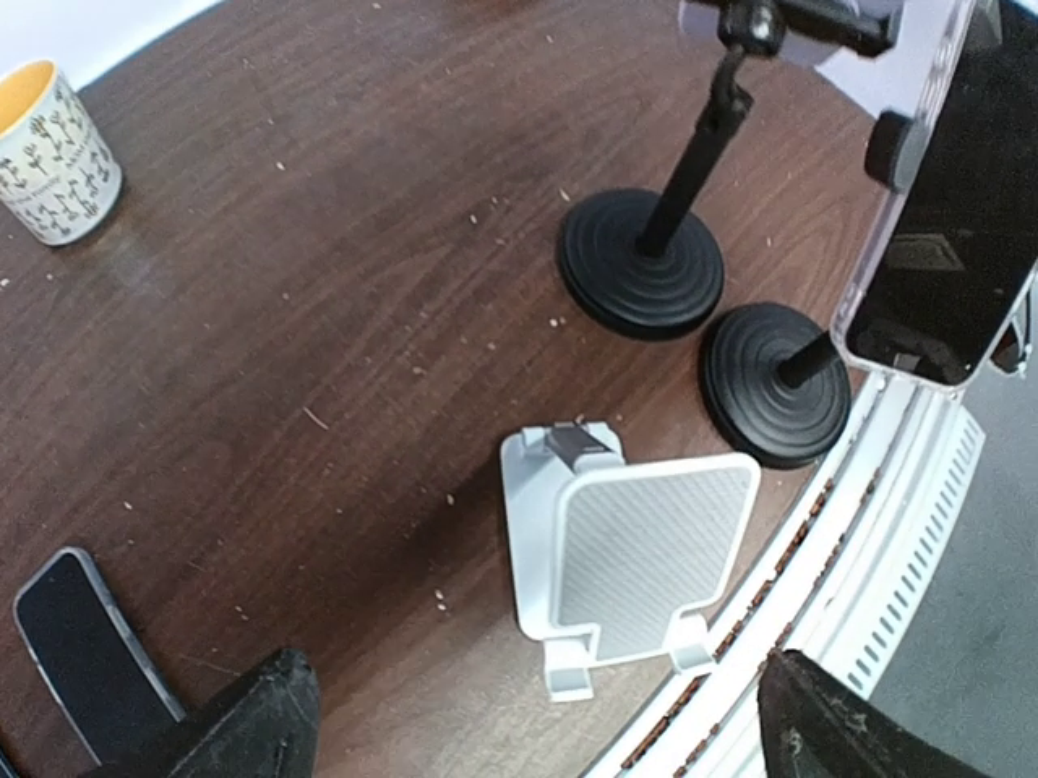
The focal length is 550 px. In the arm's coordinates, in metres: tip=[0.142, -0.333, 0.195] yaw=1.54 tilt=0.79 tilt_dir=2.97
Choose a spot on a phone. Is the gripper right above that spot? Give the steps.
Phone: at (102, 679)
Where the gripper would land: (487, 631)
Error right in the image ≈ -0.220 m
Error up in the image ≈ -0.055 m
Image right, in the arm's axes = (cos(yaw), sin(yaw)) = (cos(1.54), sin(1.54)) = (0.031, 1.000)
Image up, in the arm's axes = (-sin(yaw), cos(yaw)) = (-1.000, 0.031)
Move = error right × image right + error up × image up = -0.220 × (0.031, 1.000) + (-0.055) × (-1.000, 0.031) = (0.048, -0.222) m
New position = tip + move = (0.142, -0.333) + (0.048, -0.222) = (0.190, -0.555) m
Distance to move = √(0.048² + (-0.222)²) = 0.227 m
Lined up (within 0.02 m)? 0.227 ≥ 0.02, so no
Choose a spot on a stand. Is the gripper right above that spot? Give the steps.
Stand: at (772, 376)
Where the gripper would land: (487, 631)
Error right in the image ≈ 0.169 m
Error up in the image ≈ 0.145 m
Image right, in the arm's axes = (cos(yaw), sin(yaw)) = (cos(1.54), sin(1.54)) = (0.031, 1.000)
Image up, in the arm's axes = (-sin(yaw), cos(yaw)) = (-1.000, 0.031)
Move = error right × image right + error up × image up = 0.169 × (0.031, 1.000) + 0.145 × (-1.000, 0.031) = (-0.140, 0.173) m
New position = tip + move = (0.142, -0.333) + (-0.140, 0.173) = (0.002, -0.160) m
Distance to move = √((-0.140)² + 0.173²) = 0.223 m
Lined up (within 0.02 m)? 0.223 ≥ 0.02, so no
